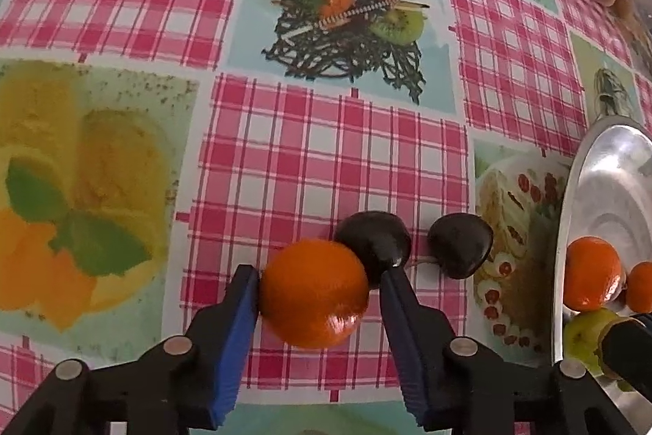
Which of the image's two halves, left or right, should you print if you want the part of the steel bowl seen at <622, 197> out of the print?
Left.
If the image were mistakenly rotated 180 degrees, which side of centre would the steel bowl seen at <622, 197> land on, left or right?
Left.
